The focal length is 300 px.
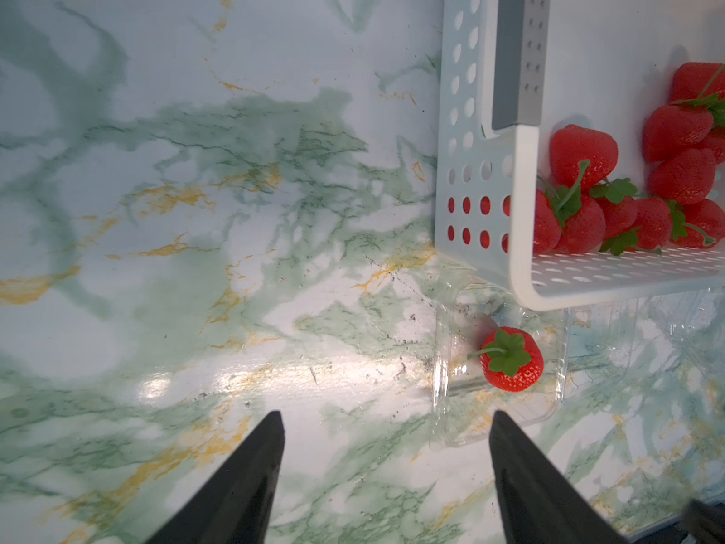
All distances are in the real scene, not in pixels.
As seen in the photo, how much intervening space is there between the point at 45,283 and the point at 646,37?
411 mm

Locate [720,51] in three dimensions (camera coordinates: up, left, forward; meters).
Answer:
(0.181, -0.314, 0.238)

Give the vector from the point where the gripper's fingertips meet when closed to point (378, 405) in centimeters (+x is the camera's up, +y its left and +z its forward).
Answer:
(-3.5, -0.5, 10.6)

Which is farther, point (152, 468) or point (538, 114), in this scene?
point (152, 468)

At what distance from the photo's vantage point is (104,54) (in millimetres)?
129

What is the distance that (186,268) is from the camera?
154 millimetres

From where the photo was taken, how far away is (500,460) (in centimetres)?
8.7

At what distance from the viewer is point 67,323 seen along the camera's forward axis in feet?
0.47

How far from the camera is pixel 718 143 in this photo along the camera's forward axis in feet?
0.73

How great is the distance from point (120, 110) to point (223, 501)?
0.487 feet

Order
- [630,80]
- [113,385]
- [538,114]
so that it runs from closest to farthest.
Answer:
[538,114] < [113,385] < [630,80]

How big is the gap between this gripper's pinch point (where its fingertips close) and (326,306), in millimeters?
91

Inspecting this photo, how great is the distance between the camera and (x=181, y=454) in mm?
170

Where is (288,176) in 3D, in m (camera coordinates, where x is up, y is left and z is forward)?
(0.047, 0.038, 0.160)

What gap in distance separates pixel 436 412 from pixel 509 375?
5.9 centimetres

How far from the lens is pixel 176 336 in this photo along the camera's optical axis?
15.8 centimetres

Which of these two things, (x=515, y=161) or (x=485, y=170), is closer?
(x=515, y=161)

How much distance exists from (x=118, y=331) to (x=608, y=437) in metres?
0.41

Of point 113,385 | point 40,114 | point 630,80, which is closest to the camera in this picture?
point 40,114

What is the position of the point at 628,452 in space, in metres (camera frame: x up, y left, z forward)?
(-0.177, -0.280, 0.312)

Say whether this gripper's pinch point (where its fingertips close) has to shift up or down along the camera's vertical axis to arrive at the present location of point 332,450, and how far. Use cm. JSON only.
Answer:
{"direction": "down", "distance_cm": 5.9}

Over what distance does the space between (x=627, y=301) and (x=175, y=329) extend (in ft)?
1.17

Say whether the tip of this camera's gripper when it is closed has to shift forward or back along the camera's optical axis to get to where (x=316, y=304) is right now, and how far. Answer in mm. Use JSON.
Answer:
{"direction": "forward", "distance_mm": 80}

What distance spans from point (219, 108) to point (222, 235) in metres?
0.06

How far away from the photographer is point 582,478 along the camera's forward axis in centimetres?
29.3

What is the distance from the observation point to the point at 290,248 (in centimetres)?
16.7

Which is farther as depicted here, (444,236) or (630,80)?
(630,80)
